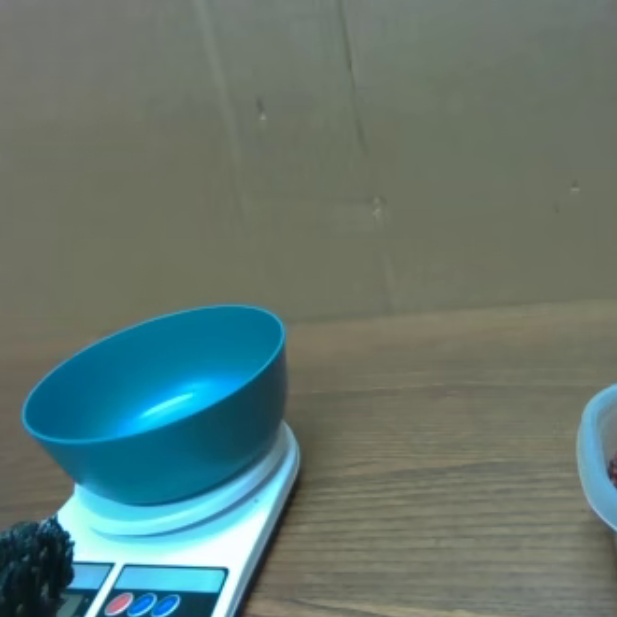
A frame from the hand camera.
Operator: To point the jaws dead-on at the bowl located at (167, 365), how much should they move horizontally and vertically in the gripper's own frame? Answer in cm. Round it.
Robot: Go 16 centimeters to the left and 14 centimeters down.
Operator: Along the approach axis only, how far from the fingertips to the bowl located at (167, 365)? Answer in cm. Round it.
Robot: Still 34 centimeters.
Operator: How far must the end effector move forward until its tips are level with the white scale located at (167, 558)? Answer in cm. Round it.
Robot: 19 centimeters forward.
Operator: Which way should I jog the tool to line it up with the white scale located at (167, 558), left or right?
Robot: My answer: left.
